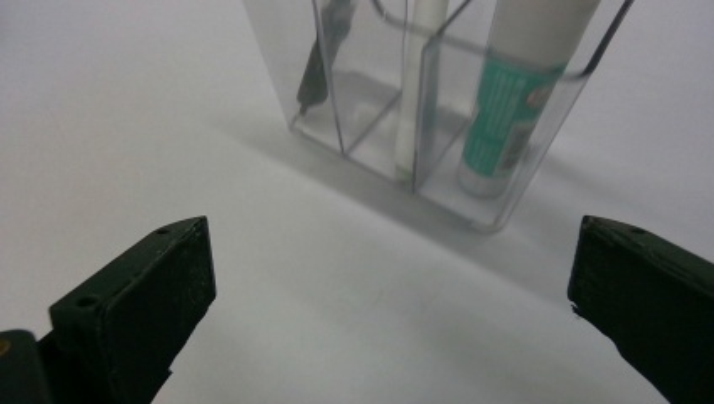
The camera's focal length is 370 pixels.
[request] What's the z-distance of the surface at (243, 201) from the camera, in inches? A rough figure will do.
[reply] The depth is 7in.
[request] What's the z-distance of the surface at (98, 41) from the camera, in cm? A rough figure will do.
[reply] Depth: 27cm.
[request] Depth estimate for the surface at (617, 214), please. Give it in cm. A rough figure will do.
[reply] The surface at (617, 214) sits about 16cm away.
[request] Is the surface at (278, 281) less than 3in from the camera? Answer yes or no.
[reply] no
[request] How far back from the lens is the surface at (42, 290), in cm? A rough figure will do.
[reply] 17cm.
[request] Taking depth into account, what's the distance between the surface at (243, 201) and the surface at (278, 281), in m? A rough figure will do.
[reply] I get 0.05m.
